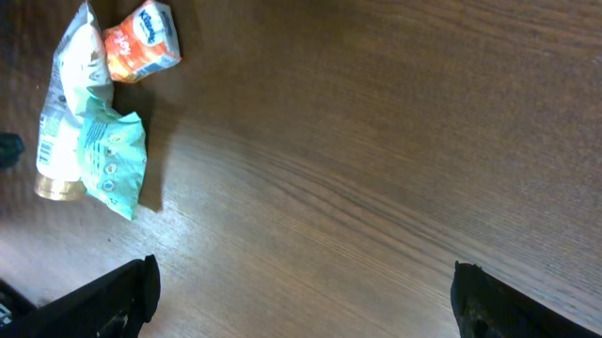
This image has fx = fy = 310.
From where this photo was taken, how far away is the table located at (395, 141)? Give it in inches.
I'd estimate 9.3 in.

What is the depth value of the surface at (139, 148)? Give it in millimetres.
The depth is 310 mm.

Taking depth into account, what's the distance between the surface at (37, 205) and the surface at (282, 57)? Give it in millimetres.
It's about 400 mm.

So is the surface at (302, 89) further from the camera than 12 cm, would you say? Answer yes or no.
yes

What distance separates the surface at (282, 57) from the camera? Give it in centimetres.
That's 26.1 cm.

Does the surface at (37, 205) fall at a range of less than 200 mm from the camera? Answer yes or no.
no

